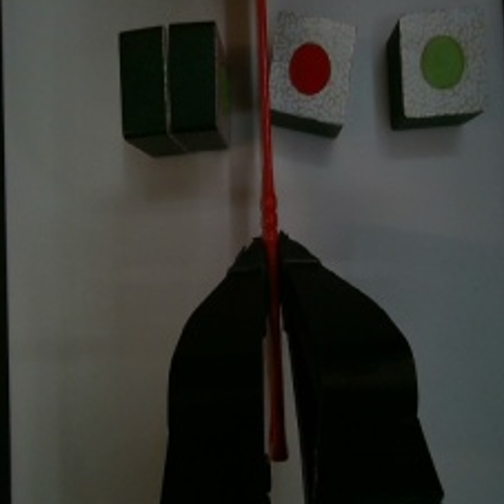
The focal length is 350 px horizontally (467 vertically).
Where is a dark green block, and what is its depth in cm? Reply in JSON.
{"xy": [143, 54], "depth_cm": 13.6}
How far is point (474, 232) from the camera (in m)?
0.164
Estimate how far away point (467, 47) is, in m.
0.149
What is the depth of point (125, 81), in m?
0.137
